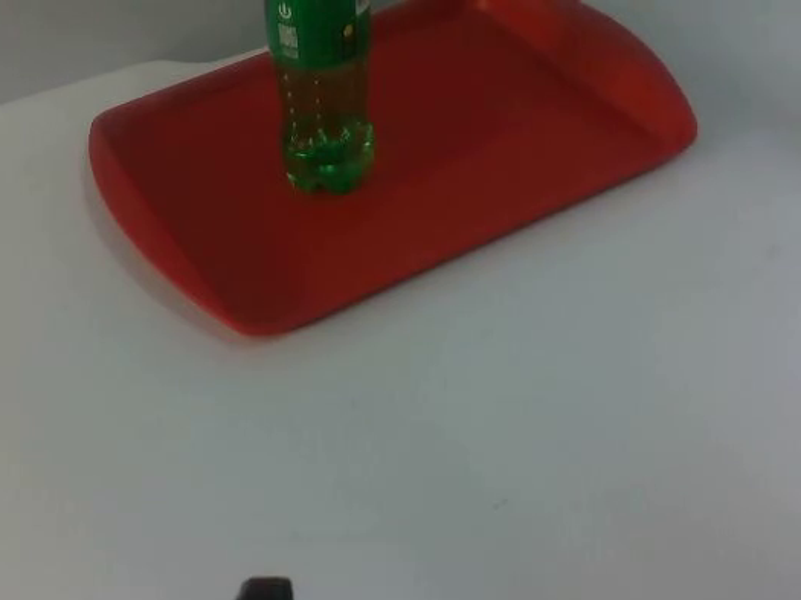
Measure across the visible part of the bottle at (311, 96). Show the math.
Real size ≈ 5.2 cm
Endpoints: (281, 97), (367, 95)
Size in pixels = √((367 − 281)² + (97 − 95)²) = 86 px
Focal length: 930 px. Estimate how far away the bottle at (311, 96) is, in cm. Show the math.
Depth = focal length × real size ÷ size in pixels = 930 × 5.2 ÷ 86 = 56.2 cm
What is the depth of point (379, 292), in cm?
56.3
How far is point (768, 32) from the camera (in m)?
0.720
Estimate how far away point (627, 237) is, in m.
0.581
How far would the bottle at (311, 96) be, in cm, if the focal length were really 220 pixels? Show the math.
Depth = focal length × real size ÷ size in pixels = 220 × 5.2 ÷ 86 = 13.3 cm
